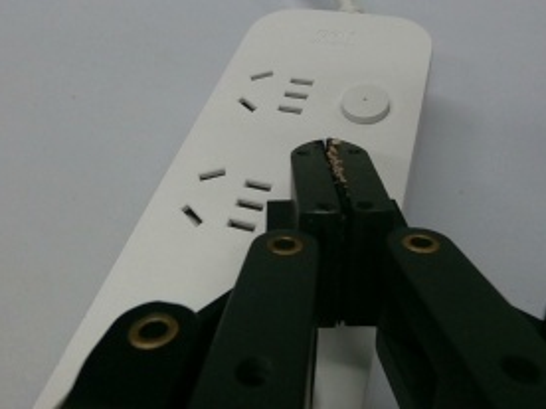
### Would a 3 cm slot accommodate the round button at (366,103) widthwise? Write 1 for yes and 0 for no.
1

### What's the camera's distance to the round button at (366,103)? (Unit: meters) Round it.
Estimated at 0.13 m.

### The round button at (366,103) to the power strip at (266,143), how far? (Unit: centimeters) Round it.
3 cm

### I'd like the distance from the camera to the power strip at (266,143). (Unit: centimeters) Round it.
I'd say 13 cm.

